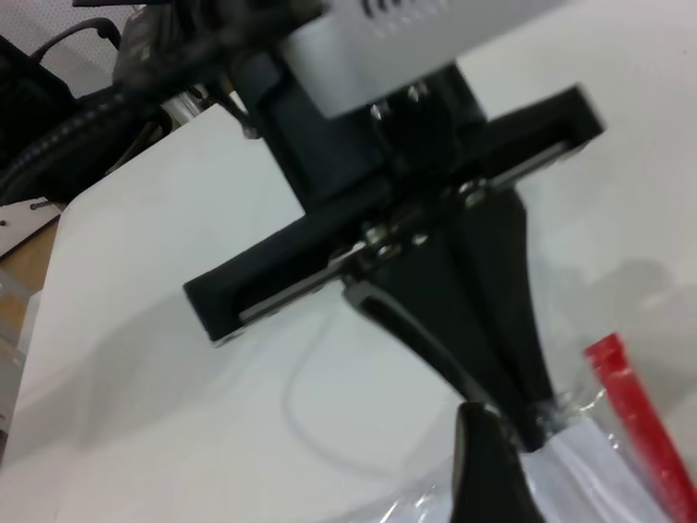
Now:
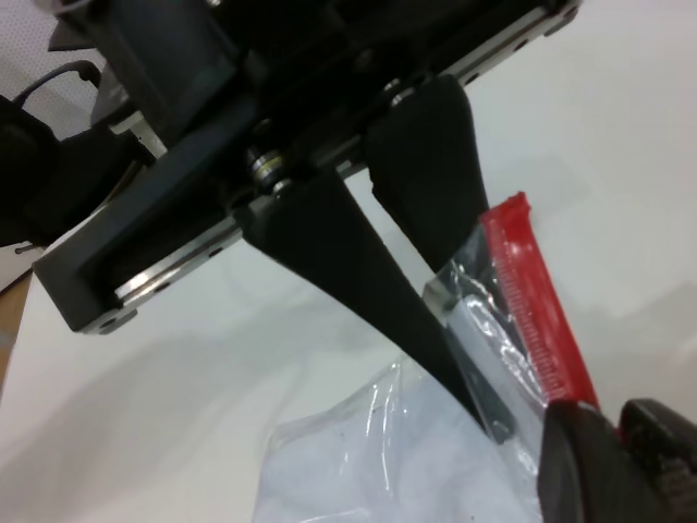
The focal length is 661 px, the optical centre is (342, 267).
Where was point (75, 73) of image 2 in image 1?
[93, 30]
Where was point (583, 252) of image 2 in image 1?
[594, 216]
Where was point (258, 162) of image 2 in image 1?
moved
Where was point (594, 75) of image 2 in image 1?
[614, 48]
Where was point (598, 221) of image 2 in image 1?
[610, 188]
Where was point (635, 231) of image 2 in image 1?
[645, 198]
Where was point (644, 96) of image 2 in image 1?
[661, 70]
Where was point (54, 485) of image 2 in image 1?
[85, 420]
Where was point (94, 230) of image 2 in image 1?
moved
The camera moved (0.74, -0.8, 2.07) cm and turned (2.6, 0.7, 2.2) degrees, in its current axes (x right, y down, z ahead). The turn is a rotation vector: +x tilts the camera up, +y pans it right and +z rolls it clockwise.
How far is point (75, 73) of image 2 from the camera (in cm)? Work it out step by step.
In image 1: (93, 30)
Lens distortion: small
With the camera's turn undone = (93, 30) rotated by (-2.6, -0.7, -2.2) degrees = (79, 72)
Shift in x = 79 - 75 = 4 px, too small to triangulate
Depth ≈ 241.7 cm
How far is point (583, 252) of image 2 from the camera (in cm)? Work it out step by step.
In image 1: (594, 216)
Lens distortion: small
With the camera's turn undone = (594, 216) rotated by (-2.6, -0.7, -2.2) degrees = (583, 237)
Shift in y = 237 - 252 = -15 px
Pixels from centre = 237 - 267 = -30 px
Depth = (focal length × move down - pixels from centre × move ahead) / shift = (661 × (-0.8) - (-30) × 2.07) / (-15) = (-528.8 - (-62.1)) / (-15) = -466.7 / (-15) = 31.1 cm
